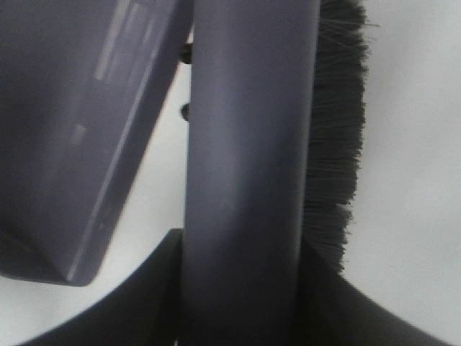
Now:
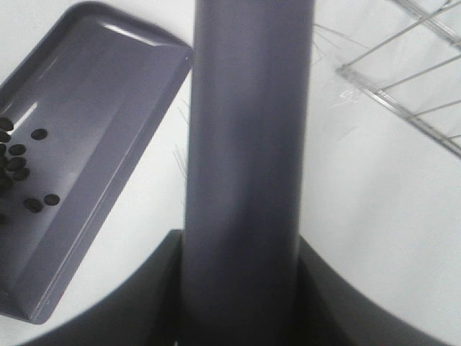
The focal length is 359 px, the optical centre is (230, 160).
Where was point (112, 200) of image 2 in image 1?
[156, 95]
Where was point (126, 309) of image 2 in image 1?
on the gripper
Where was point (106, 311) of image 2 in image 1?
on the gripper
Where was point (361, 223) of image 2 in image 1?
out of view
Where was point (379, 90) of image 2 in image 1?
out of view
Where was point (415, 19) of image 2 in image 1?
out of view
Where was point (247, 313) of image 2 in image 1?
moved
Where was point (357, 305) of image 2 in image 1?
on the gripper
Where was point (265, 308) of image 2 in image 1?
moved
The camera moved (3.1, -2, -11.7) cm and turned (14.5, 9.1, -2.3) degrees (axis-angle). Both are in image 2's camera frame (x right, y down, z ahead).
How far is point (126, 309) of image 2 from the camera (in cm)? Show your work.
Match in image 1: it moves with the camera, so can't triangulate
Depth ≈ 7.1 cm
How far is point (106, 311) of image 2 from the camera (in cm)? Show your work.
Match in image 1: it moves with the camera, so can't triangulate
Depth ≈ 7.0 cm
